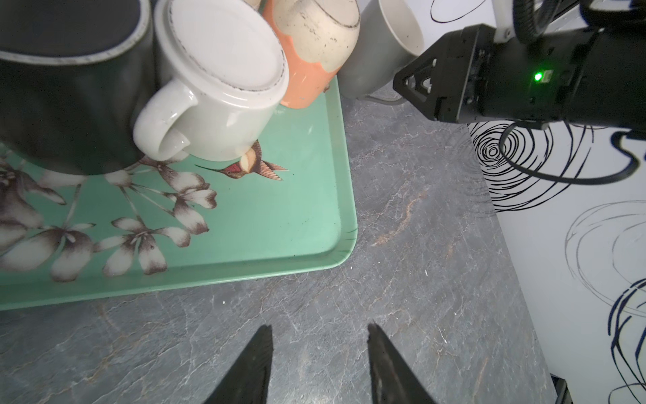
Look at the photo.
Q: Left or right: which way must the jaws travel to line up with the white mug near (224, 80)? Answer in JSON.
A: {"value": "left"}
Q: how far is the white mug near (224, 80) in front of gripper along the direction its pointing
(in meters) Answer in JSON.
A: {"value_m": 0.09}
